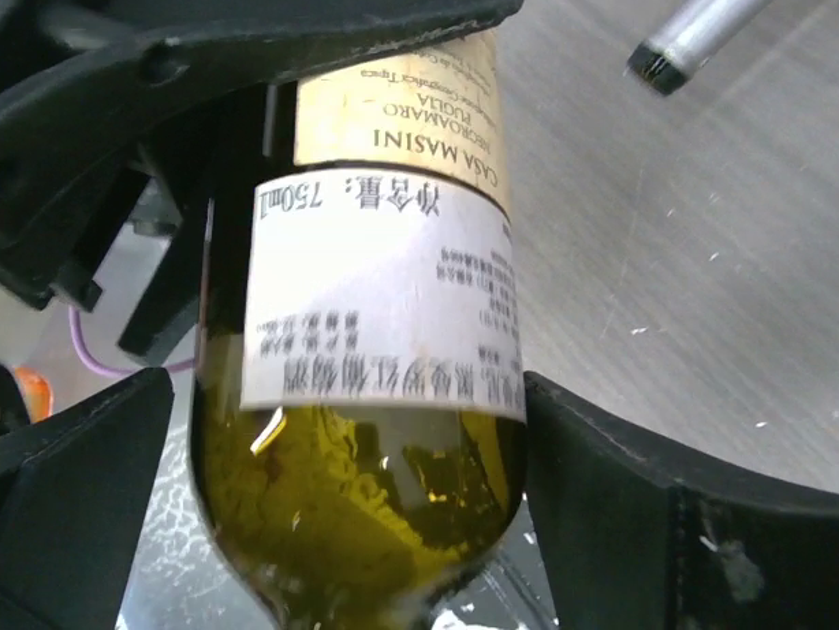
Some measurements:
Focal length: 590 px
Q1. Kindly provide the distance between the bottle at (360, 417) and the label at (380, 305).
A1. 20 millimeters.

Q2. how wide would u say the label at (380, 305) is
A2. 53 millimeters.

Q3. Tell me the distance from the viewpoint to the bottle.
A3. 99 millimeters.

